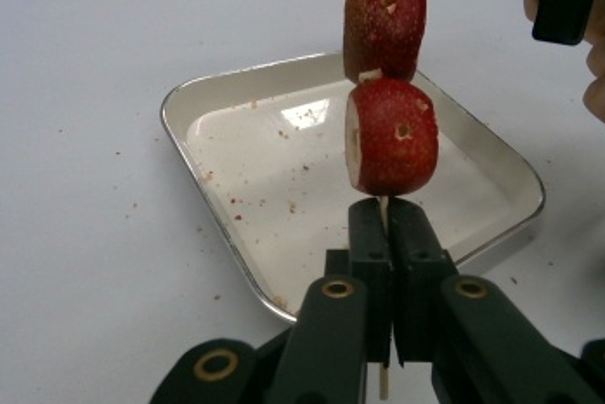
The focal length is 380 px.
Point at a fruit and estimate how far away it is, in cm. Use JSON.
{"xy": [390, 111], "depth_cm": 8.8}
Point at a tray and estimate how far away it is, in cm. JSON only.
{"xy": [252, 120], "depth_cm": 20.4}
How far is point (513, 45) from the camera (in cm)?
32.7
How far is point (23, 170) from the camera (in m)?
0.16
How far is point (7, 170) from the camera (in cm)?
16.3
